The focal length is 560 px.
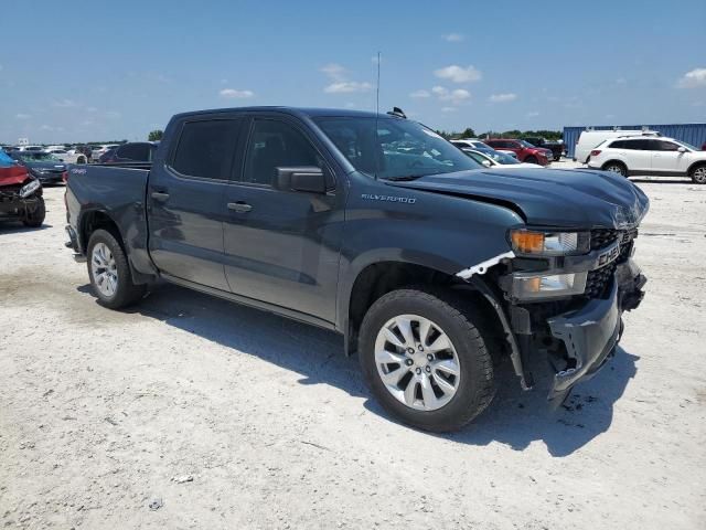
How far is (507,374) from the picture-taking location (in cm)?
416

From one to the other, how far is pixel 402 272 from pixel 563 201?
1.05 meters

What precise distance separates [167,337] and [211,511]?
256 centimetres

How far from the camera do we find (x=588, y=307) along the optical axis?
3057 mm

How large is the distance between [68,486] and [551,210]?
2.83 m

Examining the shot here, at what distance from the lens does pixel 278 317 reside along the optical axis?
5.42 meters

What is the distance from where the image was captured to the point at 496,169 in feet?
13.1

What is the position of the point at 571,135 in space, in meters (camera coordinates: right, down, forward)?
(18.16, -10.75, 46.66)

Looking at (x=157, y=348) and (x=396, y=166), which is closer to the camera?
(x=396, y=166)

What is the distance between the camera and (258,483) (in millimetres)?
2865

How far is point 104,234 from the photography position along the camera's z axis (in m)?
5.57

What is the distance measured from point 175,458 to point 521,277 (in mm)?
2092

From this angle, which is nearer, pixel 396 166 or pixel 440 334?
pixel 440 334

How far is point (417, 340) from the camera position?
130 inches

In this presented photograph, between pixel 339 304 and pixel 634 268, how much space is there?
6.84 feet

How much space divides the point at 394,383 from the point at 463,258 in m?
0.93

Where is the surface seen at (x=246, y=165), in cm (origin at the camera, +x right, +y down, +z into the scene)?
(-80, -75, 423)

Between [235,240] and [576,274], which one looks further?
[235,240]

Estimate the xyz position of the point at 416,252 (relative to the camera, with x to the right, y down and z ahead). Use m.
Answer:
(0.36, -0.07, 3.18)

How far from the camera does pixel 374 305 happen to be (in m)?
3.44

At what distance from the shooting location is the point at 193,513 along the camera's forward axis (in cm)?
264

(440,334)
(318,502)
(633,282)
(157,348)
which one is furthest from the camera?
(157,348)

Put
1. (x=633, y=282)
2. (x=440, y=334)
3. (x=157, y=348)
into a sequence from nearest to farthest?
(x=440, y=334) → (x=633, y=282) → (x=157, y=348)
